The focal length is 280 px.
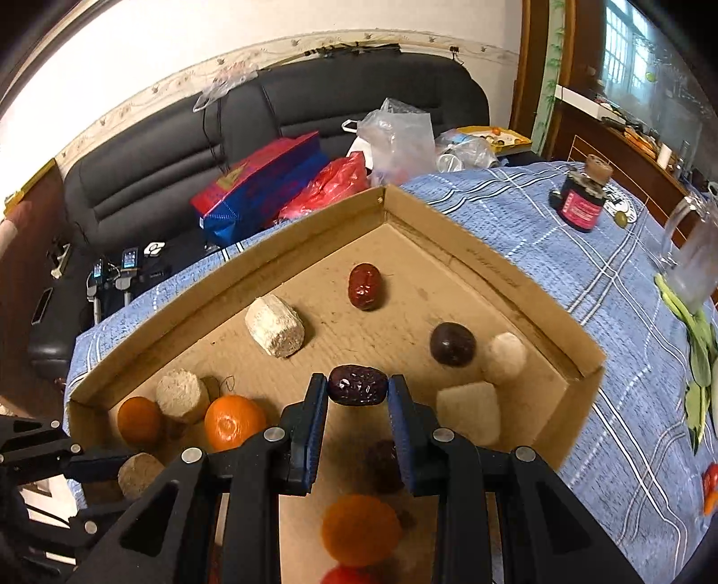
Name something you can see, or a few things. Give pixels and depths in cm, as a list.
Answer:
- dark date (358,385): 11.5 cm
- cardboard tray (453,252): 17.9 cm

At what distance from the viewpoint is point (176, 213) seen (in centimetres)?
77.0

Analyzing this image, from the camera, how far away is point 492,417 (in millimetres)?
109

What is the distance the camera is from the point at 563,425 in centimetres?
11.1

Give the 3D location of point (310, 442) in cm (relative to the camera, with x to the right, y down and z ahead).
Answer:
(-1.4, 4.0, 7.6)

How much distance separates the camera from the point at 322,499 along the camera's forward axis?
11.5 cm

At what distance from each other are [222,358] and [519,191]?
336mm

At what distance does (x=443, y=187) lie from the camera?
250 millimetres

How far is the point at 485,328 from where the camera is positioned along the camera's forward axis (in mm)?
166

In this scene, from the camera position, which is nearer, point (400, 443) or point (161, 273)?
point (400, 443)

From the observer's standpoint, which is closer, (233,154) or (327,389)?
(327,389)

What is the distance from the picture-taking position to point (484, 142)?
700mm

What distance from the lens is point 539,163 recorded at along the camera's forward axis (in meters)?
0.319

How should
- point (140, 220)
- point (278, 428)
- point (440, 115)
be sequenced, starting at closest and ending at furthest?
1. point (278, 428)
2. point (140, 220)
3. point (440, 115)

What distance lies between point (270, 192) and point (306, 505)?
1.958ft

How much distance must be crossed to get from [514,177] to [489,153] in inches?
23.46

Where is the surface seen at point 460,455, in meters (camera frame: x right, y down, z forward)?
(0.030, 0.042, 0.067)

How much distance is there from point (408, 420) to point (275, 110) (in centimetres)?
96.3
